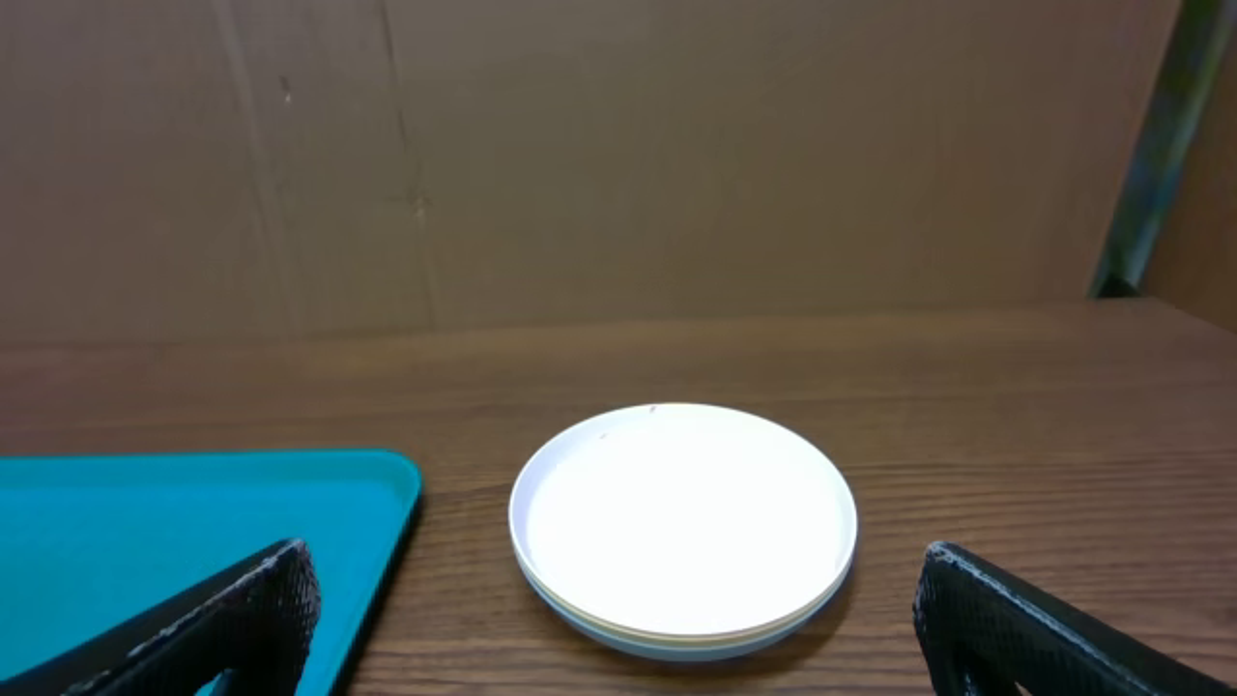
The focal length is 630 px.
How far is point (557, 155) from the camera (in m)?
0.573
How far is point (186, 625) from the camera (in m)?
0.068
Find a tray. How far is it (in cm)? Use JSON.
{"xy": [122, 524], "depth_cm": 38.4}
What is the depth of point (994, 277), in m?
0.618
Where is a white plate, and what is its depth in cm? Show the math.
Pixel: (685, 524)
Edges: (511, 521), (855, 521)
Size in pixels = 855 - 511 = 344 px
True size ≈ 18.0 cm
Depth = focal length × true size / size in pixels = 630 × 18.0 / 344 = 33.0 cm
